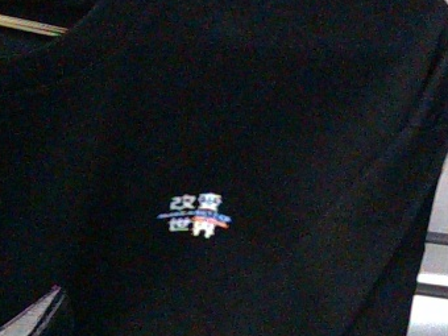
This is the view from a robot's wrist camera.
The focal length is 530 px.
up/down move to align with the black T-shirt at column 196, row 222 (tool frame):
down: 85mm
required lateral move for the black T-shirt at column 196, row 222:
left
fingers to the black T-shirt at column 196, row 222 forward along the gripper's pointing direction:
174mm
